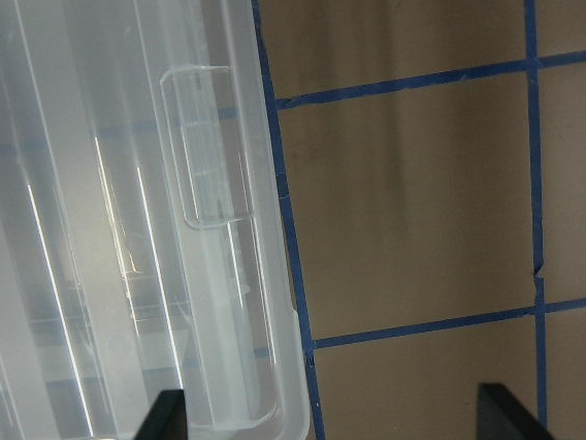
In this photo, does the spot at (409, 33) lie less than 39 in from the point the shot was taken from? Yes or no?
Yes
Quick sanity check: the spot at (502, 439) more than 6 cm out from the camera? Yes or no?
Yes
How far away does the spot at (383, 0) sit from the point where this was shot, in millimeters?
414 mm
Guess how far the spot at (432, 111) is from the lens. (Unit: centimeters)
43.7 cm
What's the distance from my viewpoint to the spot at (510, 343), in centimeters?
49.2 cm
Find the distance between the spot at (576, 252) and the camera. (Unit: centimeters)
47.0 cm
